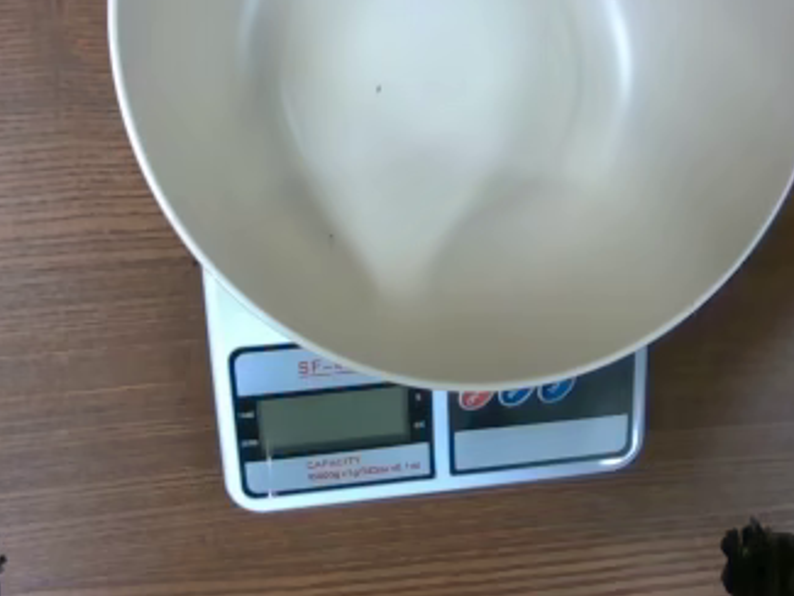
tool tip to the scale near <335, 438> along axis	15 centimeters
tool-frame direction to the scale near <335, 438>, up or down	Down
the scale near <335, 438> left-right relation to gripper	Left
